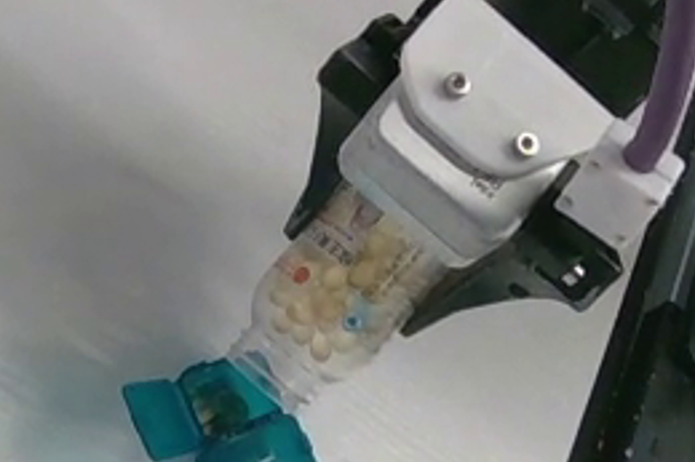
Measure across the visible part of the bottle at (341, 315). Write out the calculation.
True span ≈ 4.7 cm
Opposite edges: (276, 259), (377, 346)
Span in pixels = sqrt((377 - 276)^2 + (346 - 259)^2) = 133 px
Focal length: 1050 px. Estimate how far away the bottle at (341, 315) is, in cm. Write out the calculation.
Distance from the camera = focal length * true span / span in pixels = 1050 * 4.7 / 133 = 37.1 cm
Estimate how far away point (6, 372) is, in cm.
37.7
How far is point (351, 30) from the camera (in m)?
0.510
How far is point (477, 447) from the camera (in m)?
0.474
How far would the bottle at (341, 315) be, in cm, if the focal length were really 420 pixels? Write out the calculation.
Distance from the camera = focal length * true span / span in pixels = 420 * 4.7 / 133 = 14.8 cm
